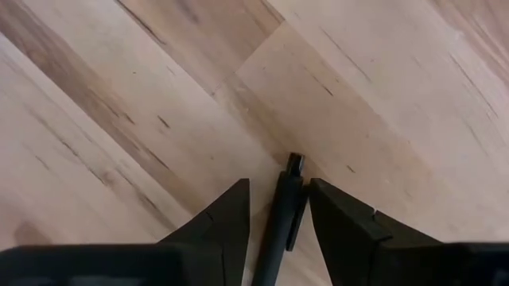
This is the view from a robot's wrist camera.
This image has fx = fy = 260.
Q1. move needed by the fingertips to reach the black pen at pixel column 278, row 226, gripper frame
A1. Left 0.3cm / down 1.5cm / back 0.7cm.

